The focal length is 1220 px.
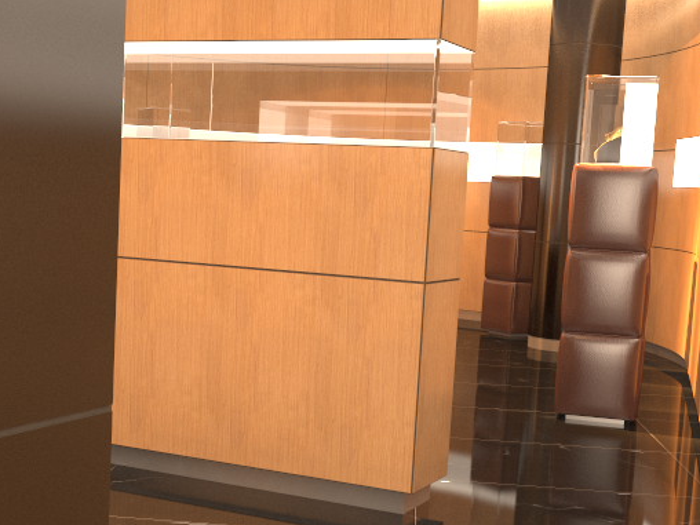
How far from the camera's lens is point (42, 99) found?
1.57 meters

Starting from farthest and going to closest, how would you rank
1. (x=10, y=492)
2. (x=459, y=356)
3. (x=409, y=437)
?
(x=459, y=356), (x=409, y=437), (x=10, y=492)

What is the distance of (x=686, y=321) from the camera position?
9697 mm

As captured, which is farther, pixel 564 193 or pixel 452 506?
pixel 564 193

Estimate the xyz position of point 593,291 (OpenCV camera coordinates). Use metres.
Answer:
(1.40, 0.17, 7.12)

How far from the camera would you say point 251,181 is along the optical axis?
197 inches

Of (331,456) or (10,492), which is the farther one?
(331,456)

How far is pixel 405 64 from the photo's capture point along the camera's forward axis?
4.73m

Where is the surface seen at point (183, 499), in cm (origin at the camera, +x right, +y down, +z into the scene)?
(-67, 96, 486)

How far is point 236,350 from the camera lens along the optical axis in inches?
199

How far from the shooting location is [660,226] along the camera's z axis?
1070cm

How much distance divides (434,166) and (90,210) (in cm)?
311

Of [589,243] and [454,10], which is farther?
[589,243]

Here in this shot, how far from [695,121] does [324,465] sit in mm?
6176

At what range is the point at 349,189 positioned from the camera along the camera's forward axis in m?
4.84

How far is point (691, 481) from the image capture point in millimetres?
5755

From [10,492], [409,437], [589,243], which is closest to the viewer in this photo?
[10,492]

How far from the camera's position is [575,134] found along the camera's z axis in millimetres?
10456

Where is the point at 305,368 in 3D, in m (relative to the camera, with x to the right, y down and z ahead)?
(-0.18, 0.43, 4.94)

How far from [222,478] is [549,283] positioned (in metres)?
5.91

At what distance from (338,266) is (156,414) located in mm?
1086

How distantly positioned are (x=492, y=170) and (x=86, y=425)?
1124 centimetres

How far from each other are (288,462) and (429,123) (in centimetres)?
148
